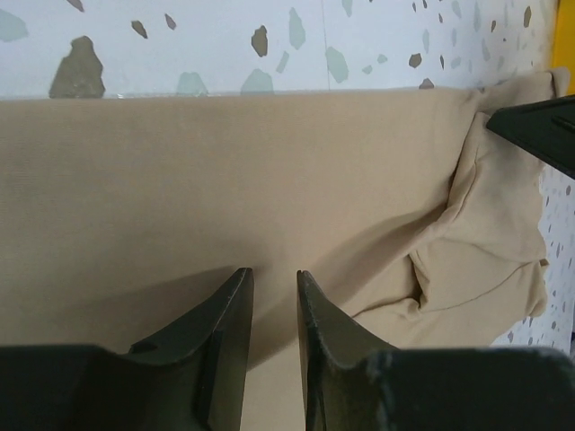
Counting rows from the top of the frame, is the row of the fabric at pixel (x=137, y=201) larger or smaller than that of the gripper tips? The row number is smaller for the fabric at pixel (x=137, y=201).
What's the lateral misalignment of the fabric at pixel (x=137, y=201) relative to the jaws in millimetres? 48 mm to the left to line up with the fabric.
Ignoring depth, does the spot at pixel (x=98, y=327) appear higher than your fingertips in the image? No.
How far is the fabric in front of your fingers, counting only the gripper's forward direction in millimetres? Estimated 9 mm.
